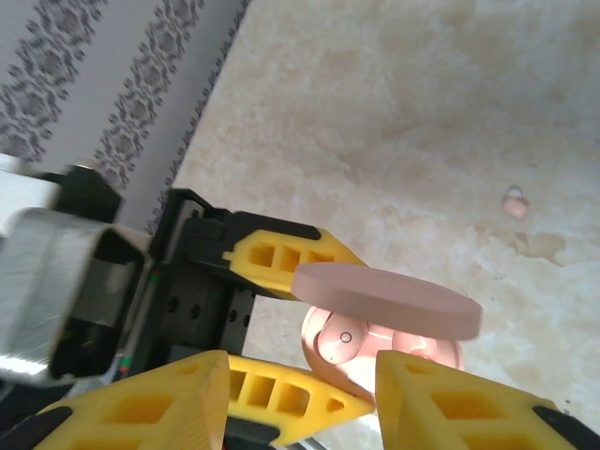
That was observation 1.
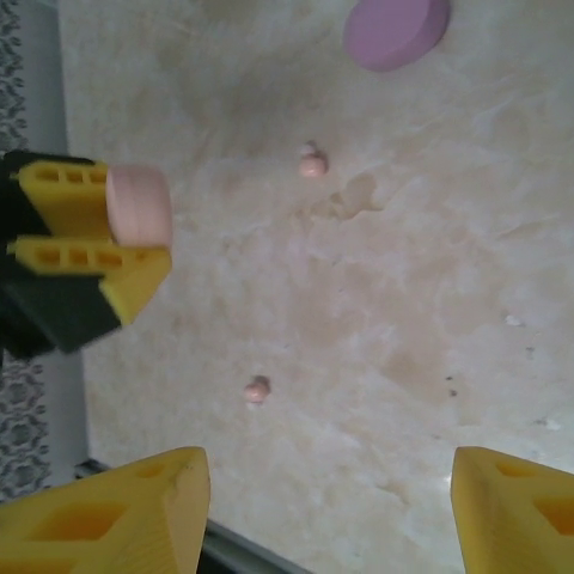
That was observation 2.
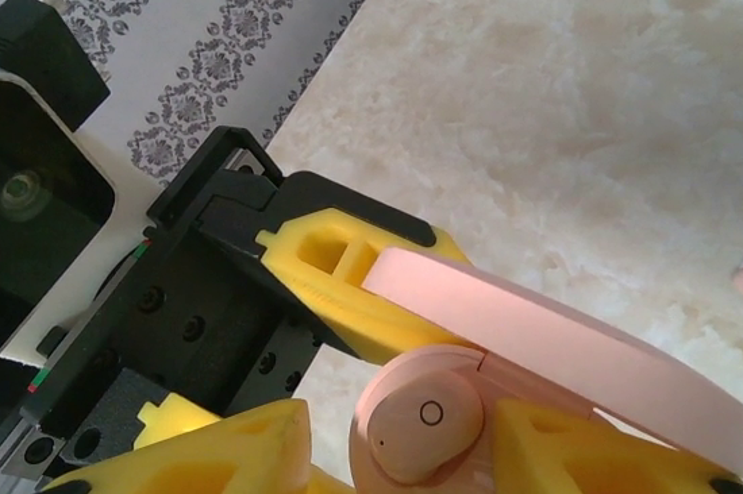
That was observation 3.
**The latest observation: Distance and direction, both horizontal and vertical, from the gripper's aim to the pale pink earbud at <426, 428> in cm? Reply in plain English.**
0.4 cm to the right and 0.1 cm down to line up with the pale pink earbud at <426, 428>.

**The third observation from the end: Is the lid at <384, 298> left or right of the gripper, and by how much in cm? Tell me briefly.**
Around 2.3 cm to the right.

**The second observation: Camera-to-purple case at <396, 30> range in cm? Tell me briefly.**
About 25.7 cm from the camera.

